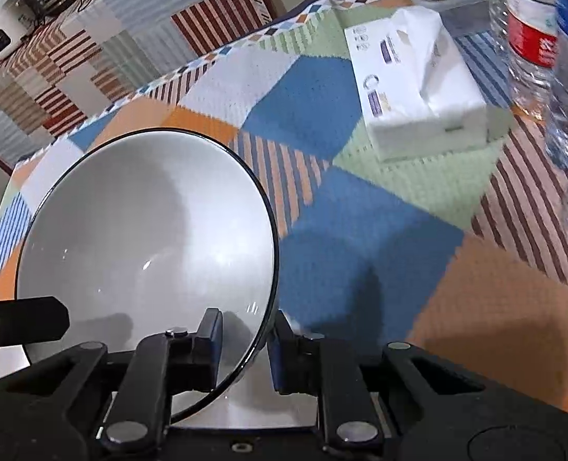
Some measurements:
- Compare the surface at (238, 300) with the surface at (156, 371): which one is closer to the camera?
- The surface at (156, 371).
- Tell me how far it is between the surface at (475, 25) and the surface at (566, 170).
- 0.18 m.
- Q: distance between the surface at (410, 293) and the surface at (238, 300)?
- 0.14 m.
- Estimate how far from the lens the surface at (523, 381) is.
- 0.19 m.
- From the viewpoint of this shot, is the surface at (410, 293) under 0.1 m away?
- No.
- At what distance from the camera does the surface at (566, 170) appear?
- 0.24 m.
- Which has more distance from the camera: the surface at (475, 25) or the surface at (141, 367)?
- The surface at (475, 25).
